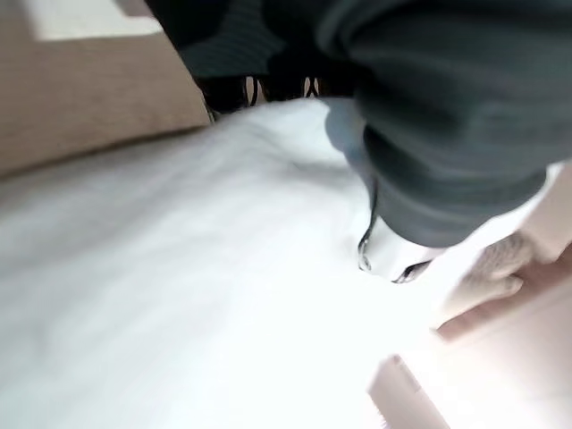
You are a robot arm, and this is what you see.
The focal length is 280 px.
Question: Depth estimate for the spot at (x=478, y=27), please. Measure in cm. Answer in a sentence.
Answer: The camera is separated from the spot at (x=478, y=27) by 9.1 cm.

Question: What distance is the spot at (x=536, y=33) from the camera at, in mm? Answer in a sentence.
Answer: From where the picture was taken, the spot at (x=536, y=33) is about 85 mm away.

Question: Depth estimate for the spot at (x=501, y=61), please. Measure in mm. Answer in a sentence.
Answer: Looking through the camera, the spot at (x=501, y=61) is about 93 mm away.

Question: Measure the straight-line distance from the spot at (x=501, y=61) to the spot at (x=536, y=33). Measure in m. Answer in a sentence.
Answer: The spot at (x=536, y=33) lies at a distance from the spot at (x=501, y=61) of about 0.011 m.

